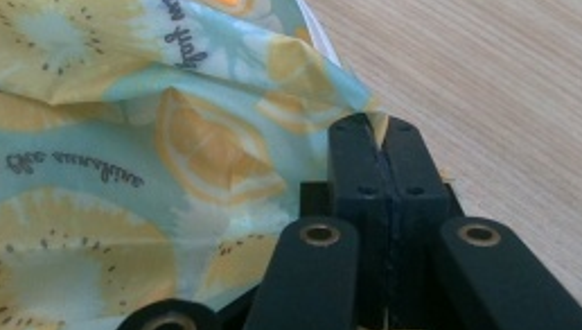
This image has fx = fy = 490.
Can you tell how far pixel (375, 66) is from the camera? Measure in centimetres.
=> Somewhere near 14.5 cm.
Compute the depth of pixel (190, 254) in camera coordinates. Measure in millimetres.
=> Roughly 113 mm.
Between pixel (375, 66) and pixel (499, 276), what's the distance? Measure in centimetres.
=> About 9.4 cm, straight-line.
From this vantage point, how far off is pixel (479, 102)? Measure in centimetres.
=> Depth: 13.8 cm.
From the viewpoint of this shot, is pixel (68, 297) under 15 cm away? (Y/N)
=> Y
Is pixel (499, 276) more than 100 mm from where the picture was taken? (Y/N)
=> N
